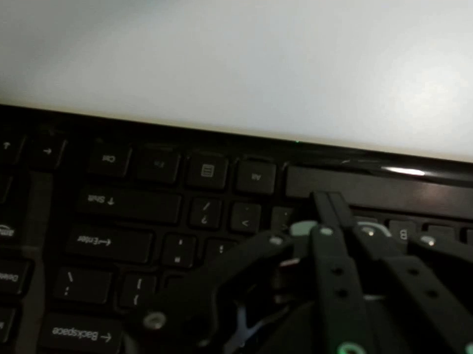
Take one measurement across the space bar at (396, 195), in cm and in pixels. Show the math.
Real span ≈ 1.7 cm
Endpoints: (395, 211), (399, 179)
Span in the image = √((399 - 395)² + (211 - 179)²) = 32 px
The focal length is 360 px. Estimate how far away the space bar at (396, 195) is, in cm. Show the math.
Depth = focal length × real span / span in the image = 360 × 1.7 / 32 = 19.1 cm
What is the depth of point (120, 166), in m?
0.174
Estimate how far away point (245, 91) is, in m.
0.206
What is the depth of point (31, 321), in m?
0.153
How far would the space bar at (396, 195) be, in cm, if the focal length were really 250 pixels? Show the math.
Depth = focal length × real span / span in the image = 250 × 1.7 / 32 = 13.3 cm
